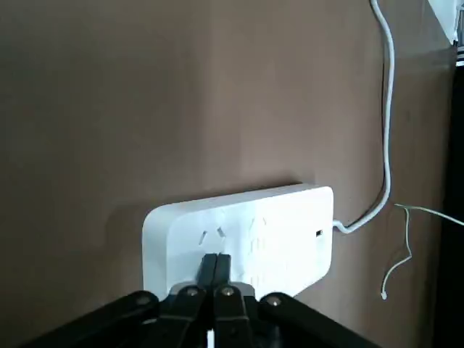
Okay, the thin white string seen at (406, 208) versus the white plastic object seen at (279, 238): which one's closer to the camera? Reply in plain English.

Going with the white plastic object.

